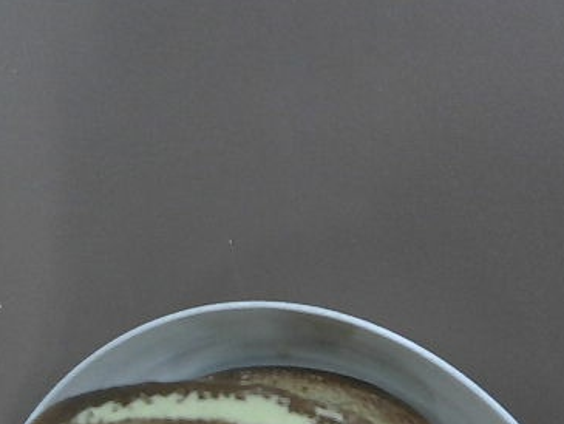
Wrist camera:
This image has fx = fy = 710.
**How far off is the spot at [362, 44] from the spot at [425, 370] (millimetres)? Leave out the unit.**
108

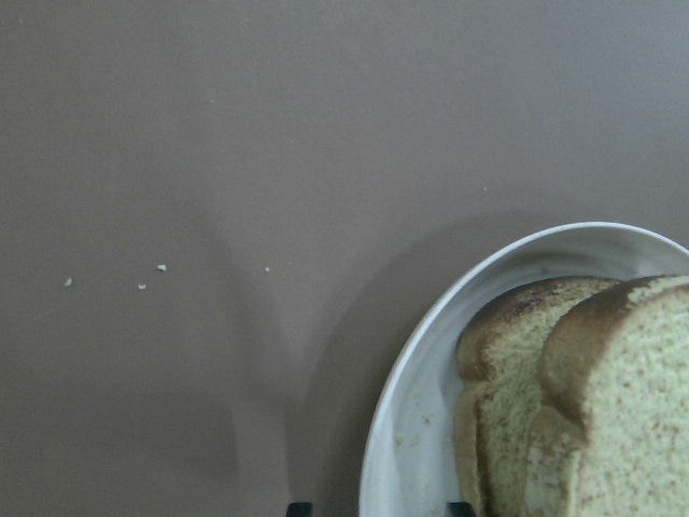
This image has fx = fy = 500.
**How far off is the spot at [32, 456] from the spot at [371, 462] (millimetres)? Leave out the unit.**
107

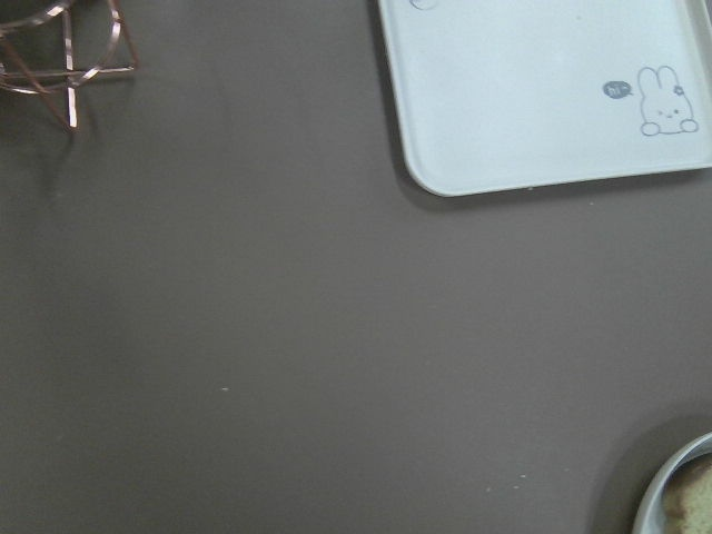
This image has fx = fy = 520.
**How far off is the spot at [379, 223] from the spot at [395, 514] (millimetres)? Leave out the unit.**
187

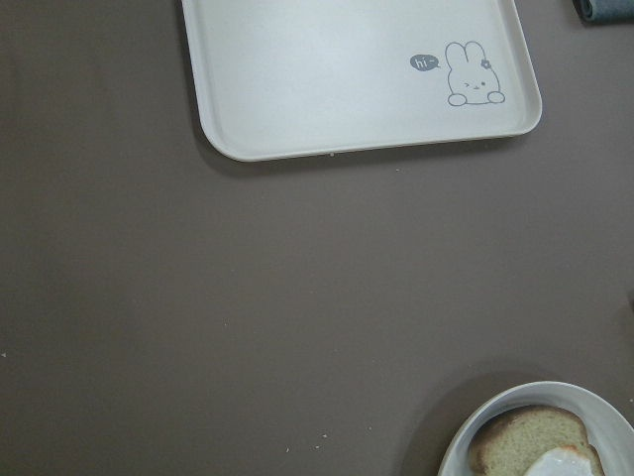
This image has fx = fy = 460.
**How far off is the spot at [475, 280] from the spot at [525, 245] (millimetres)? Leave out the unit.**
61

